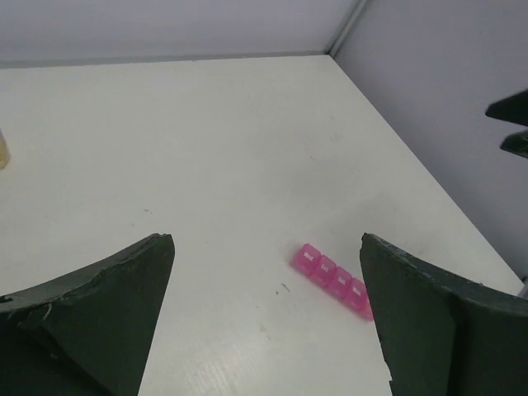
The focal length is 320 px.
(1) In the direction the gripper is pointing, how far off is the pink pill-box strip?
Solution: 13.1 cm
(2) In the direction the gripper is pointing, how far off is the bottle?
Solution: 20.8 cm
(3) Looking at the gripper, is the pink pill-box strip off to its left or its right?
Solution: Right
(4) Is the bottle sitting left or right of the fingertips?
Solution: Left
